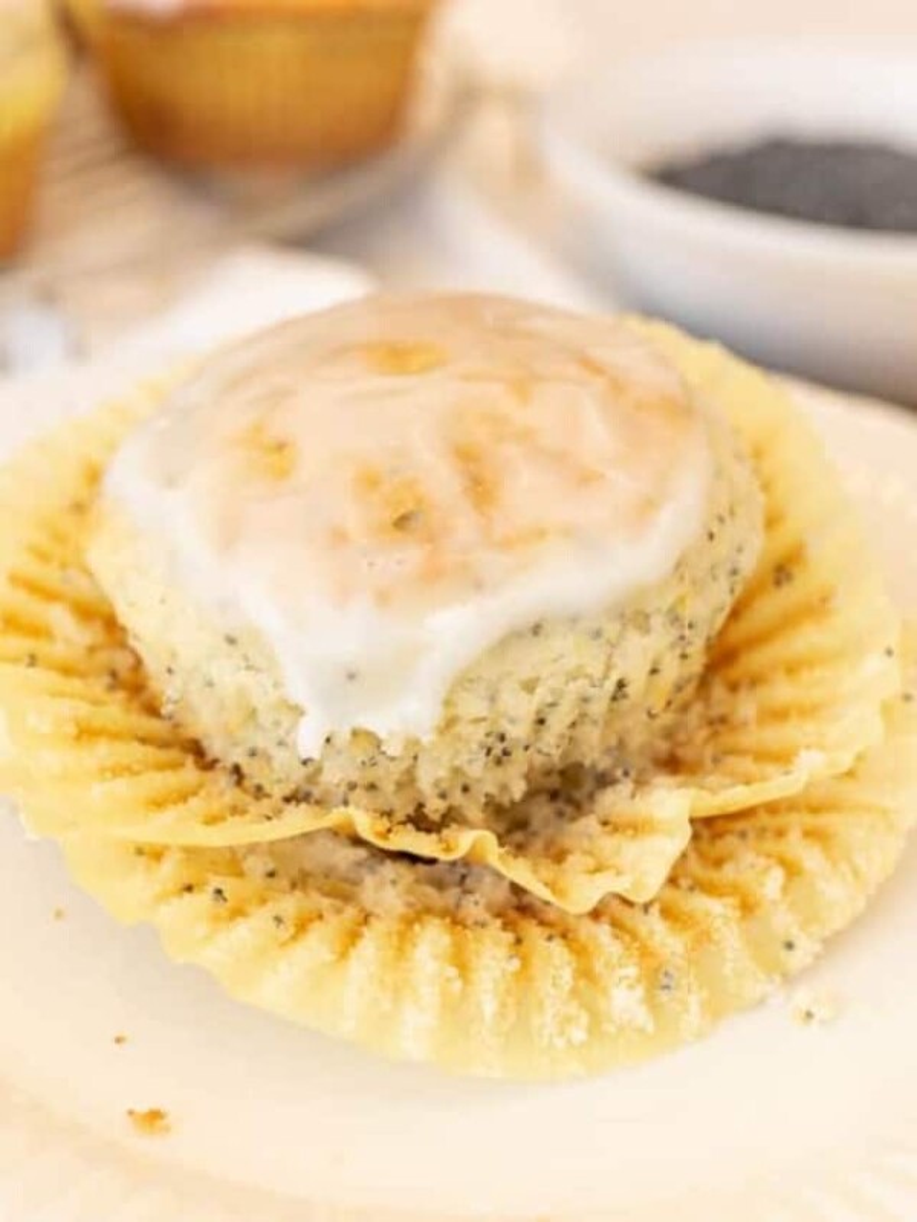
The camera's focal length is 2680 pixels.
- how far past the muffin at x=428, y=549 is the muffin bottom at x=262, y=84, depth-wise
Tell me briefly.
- 19.8 cm, approximately.
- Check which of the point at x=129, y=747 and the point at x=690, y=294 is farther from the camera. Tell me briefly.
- Looks like the point at x=690, y=294.
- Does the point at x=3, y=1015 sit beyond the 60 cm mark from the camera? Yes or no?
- No
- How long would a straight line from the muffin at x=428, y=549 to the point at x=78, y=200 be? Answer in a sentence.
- That's roughly 23.6 cm.
